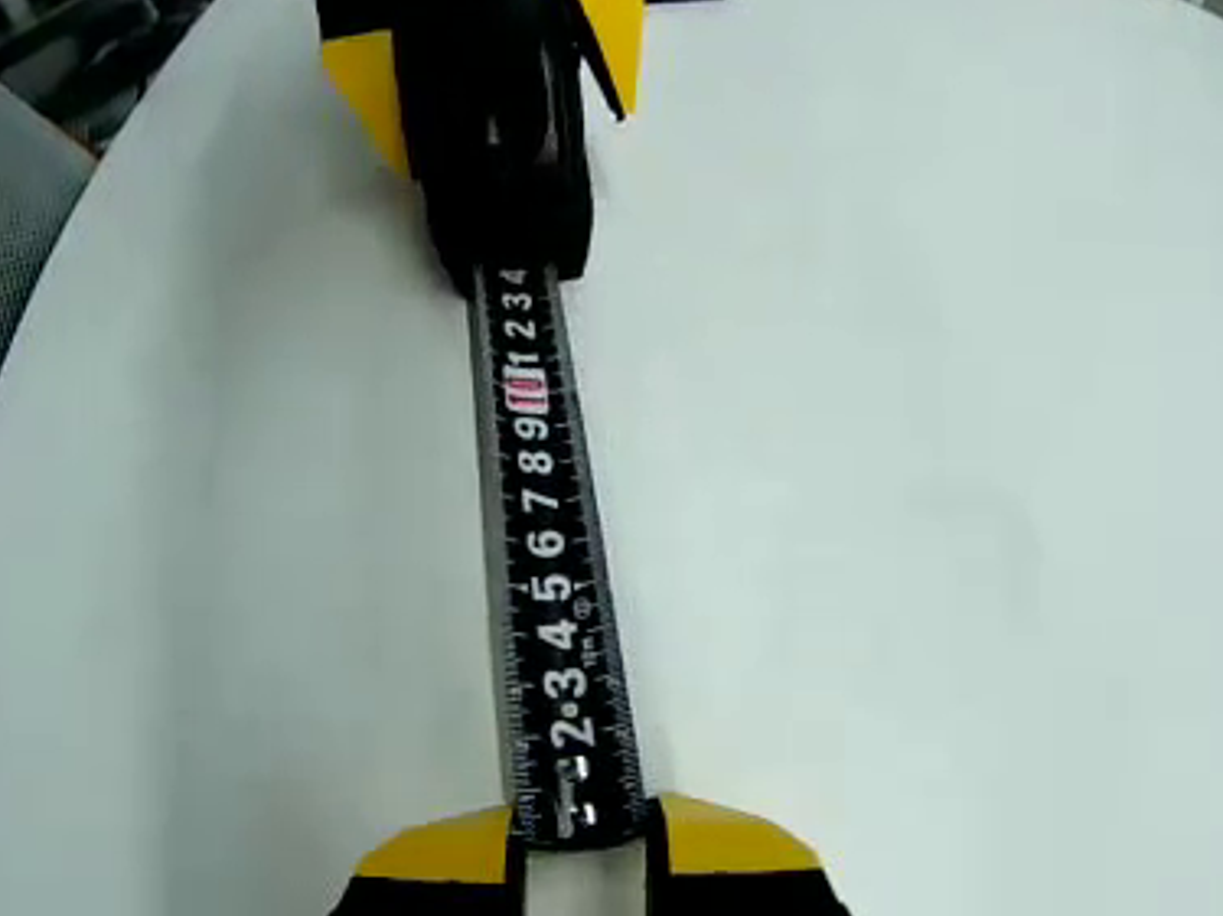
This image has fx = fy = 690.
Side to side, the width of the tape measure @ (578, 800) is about 2.3 centimeters.
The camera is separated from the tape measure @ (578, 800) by 11.1 centimeters.
